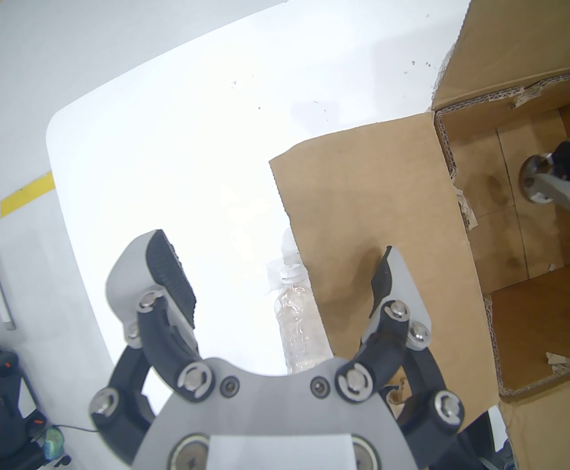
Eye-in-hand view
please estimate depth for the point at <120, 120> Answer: 33.6 cm
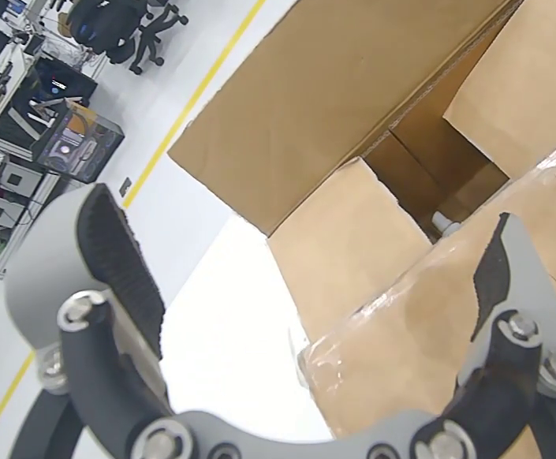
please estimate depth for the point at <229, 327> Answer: 60.0 cm
